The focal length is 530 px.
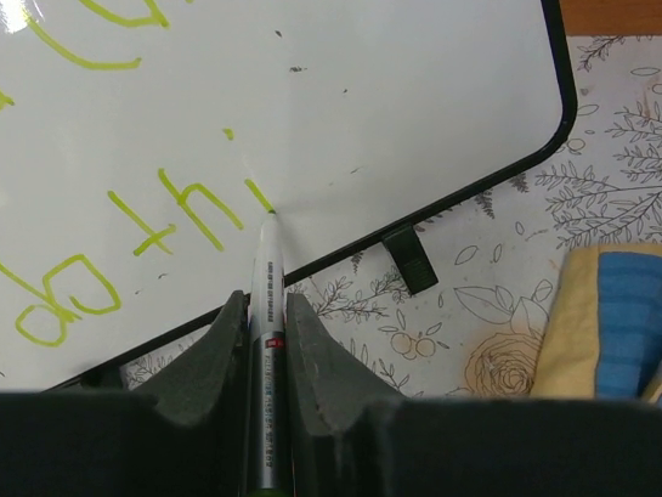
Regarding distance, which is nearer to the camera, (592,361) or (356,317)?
(592,361)

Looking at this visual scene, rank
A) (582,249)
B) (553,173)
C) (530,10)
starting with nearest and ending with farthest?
(530,10)
(582,249)
(553,173)

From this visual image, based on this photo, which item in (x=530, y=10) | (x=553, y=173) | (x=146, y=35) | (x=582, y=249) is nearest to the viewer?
(x=146, y=35)

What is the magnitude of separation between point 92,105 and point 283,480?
0.479 ft

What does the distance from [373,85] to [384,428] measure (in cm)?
17.4

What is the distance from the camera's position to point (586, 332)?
20.7cm

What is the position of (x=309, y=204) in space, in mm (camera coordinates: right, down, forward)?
(-10, -18, 214)

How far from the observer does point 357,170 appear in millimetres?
211

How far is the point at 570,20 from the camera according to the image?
26.3 cm

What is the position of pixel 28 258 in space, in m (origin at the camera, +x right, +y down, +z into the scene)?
(-0.124, 0.004, 0.203)

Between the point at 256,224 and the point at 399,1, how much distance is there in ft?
0.319

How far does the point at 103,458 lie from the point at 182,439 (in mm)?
12

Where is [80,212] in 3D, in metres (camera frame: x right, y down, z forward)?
(-0.099, -0.014, 0.197)

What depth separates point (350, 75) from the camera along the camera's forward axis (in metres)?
0.191

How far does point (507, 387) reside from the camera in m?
0.224

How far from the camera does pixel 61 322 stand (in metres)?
0.221

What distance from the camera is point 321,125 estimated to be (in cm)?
19.9

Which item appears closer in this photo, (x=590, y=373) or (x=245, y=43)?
(x=245, y=43)

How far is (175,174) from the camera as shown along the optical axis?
19.7 centimetres

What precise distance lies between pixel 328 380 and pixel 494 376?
0.519 feet

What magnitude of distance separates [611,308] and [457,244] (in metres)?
0.067

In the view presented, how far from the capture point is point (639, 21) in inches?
10.15

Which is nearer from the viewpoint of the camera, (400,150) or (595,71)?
(400,150)
